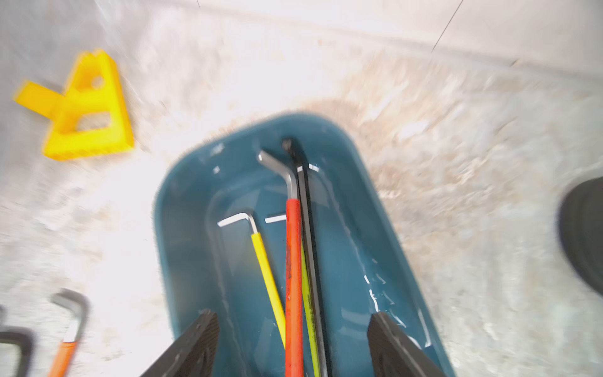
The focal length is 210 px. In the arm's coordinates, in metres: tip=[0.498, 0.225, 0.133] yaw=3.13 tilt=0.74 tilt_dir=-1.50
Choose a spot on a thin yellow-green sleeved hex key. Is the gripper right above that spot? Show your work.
Thin yellow-green sleeved hex key: pixel (308, 310)
Spot straight below the gripper: (303, 289)
Error right in the picture ≈ 0.005 m
Error up in the picture ≈ -0.017 m
Picture right, in the arm's axes = (cos(yaw), sin(yaw)) = (cos(3.13), sin(3.13)) = (-1.000, 0.012)
Picture up, in the arm's axes = (-sin(yaw), cos(yaw)) = (-0.012, -1.000)
Move = error right · picture right + error up · picture up = 0.005 · (-1.000, 0.012) + (-0.017) · (-0.012, -1.000) = (-0.005, 0.017) m
Goal = tip + move = (0.498, 0.225) + (-0.005, 0.017) = (0.493, 0.242) m
Length of the move = √((-0.005)² + 0.017²) = 0.018 m
Lined up (within 0.02 m)? 0.018 < 0.02, so yes
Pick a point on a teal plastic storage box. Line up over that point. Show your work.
Teal plastic storage box: pixel (173, 209)
Spot straight below the gripper: (303, 289)
Error right in the picture ≈ -0.106 m
Error up in the picture ≈ 0.060 m
Picture right, in the arm's axes = (cos(yaw), sin(yaw)) = (cos(3.13), sin(3.13)) = (-1.000, 0.012)
Picture up, in the arm's axes = (-sin(yaw), cos(yaw)) = (-0.012, -1.000)
Move = error right · picture right + error up · picture up = -0.106 · (-1.000, 0.012) + 0.060 · (-0.012, -1.000) = (0.105, -0.061) m
Goal = tip + move = (0.498, 0.225) + (0.105, -0.061) = (0.603, 0.164) m
Length of the move = √(0.105² + (-0.061)²) = 0.121 m
Lined up already (within 0.02 m)? 0.121 ≥ 0.02, so no
